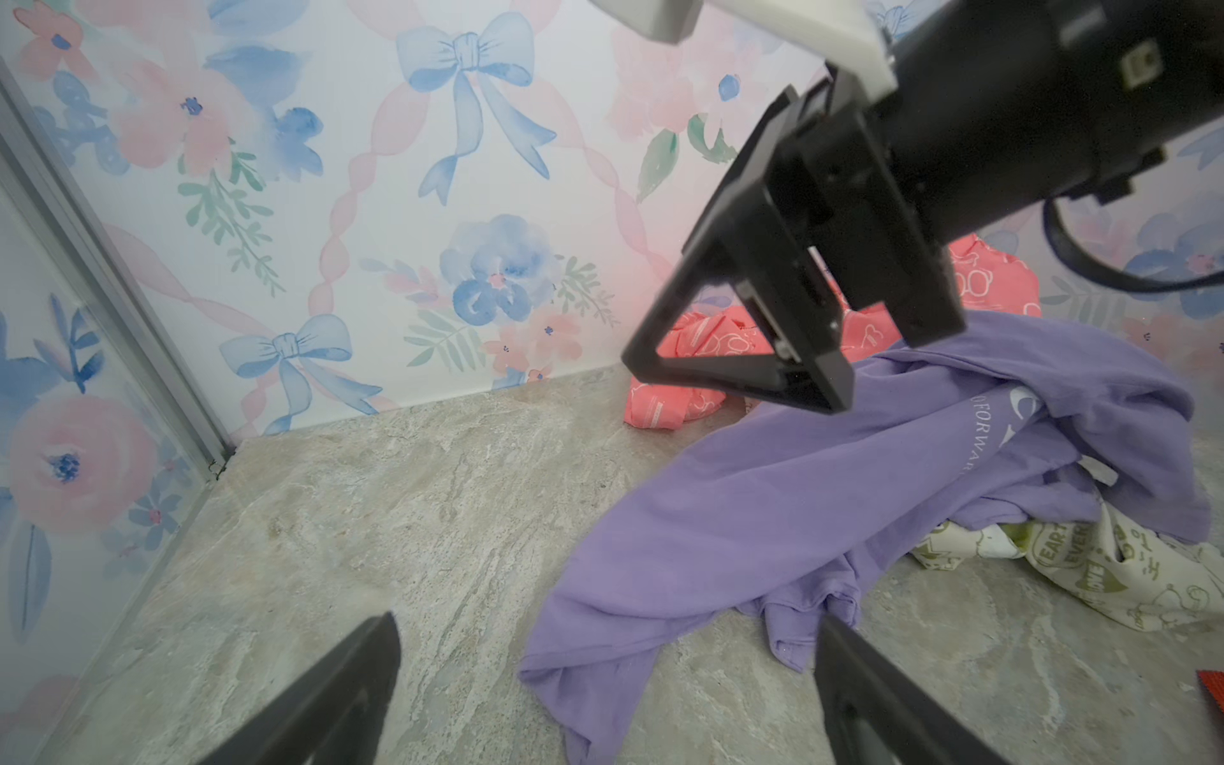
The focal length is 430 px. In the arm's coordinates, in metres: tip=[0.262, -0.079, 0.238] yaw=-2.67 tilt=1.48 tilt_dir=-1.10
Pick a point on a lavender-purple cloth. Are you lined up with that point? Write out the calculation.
Lavender-purple cloth: pixel (775, 519)
Spot straight below the gripper: below the image
Offset right in the image: about 0.138 m
Offset up in the image: about 0.191 m
Image right, in the arm's axes = (cos(yaw), sin(yaw)) = (cos(-2.67), sin(-2.67)) = (-0.891, -0.454)
Image up, in the arm's axes = (-sin(yaw), cos(yaw)) = (0.454, -0.891)
Move = offset right * image right + offset up * image up = 0.138 * (-0.891, -0.454) + 0.191 * (0.454, -0.891) = (-0.036, -0.233) m
Goal = tip + move = (0.262, -0.079) + (-0.036, -0.233) = (0.226, -0.312) m
Distance to move = sqrt((-0.036)^2 + (-0.233)^2) = 0.236 m
Lined up (within 0.02 m)? 0.236 >= 0.02, so no
